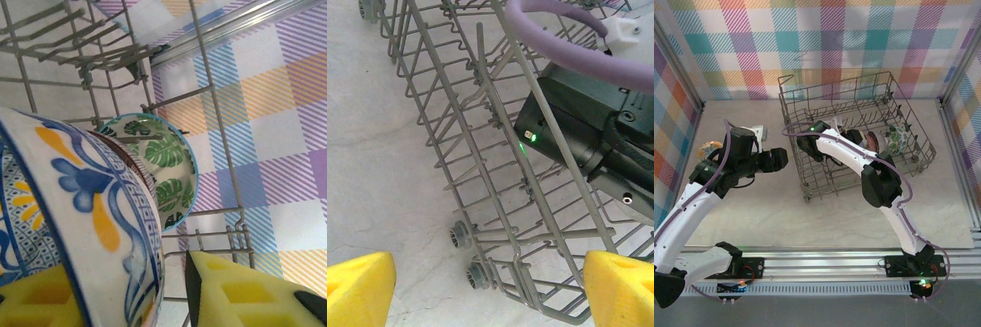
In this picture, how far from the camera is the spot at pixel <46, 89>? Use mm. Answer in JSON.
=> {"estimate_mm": 291}
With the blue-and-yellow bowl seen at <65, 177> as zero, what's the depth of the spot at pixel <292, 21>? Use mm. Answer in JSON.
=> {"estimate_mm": 477}
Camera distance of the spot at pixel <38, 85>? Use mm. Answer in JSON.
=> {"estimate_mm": 282}
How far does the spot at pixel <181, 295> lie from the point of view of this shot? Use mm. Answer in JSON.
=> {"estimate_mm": 483}
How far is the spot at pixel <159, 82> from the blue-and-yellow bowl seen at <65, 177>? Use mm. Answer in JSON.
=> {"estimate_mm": 625}
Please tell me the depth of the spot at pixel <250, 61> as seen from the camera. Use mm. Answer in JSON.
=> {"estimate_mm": 567}
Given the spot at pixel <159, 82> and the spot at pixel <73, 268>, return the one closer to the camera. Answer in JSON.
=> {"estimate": "spot at pixel <73, 268>"}
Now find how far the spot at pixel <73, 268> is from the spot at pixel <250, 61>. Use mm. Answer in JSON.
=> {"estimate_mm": 599}
